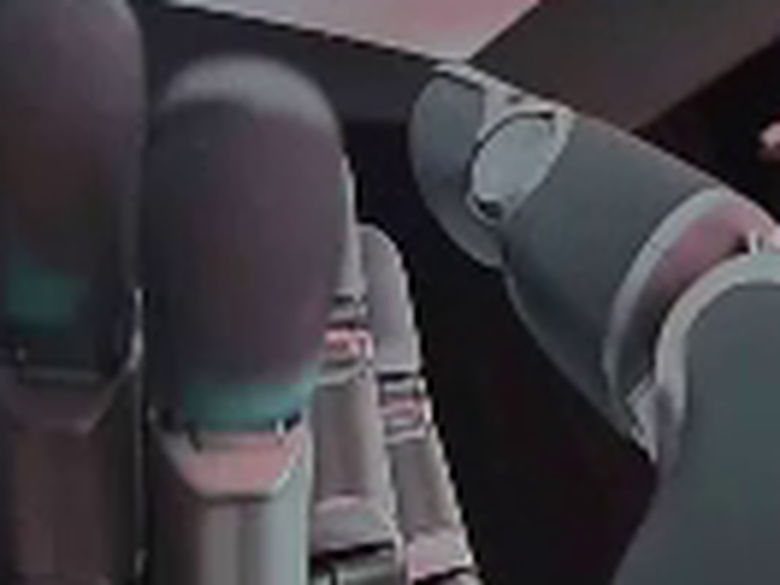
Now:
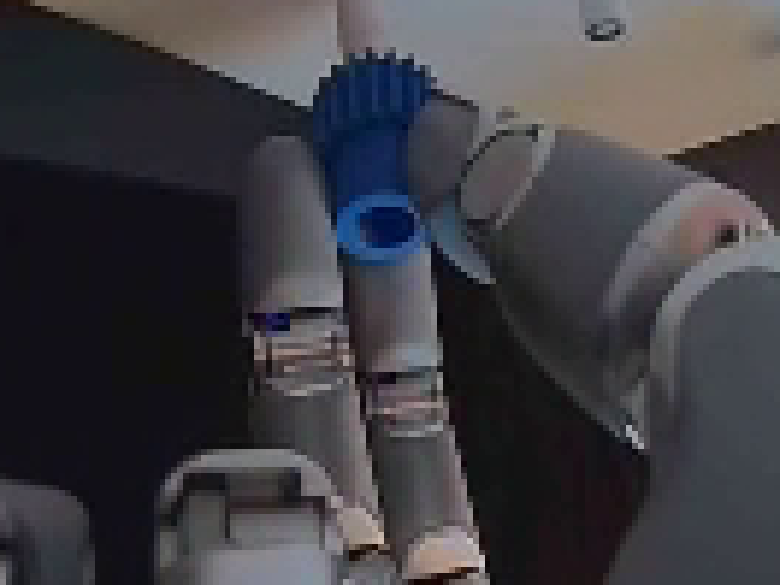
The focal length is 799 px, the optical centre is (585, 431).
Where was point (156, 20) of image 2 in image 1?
out of view
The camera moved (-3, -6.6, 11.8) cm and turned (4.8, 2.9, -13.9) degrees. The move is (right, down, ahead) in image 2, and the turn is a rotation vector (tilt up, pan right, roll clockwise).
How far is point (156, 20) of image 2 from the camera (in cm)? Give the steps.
In image 1: out of view, so can't triangulate
Estimated depth ≈ 12.1 cm
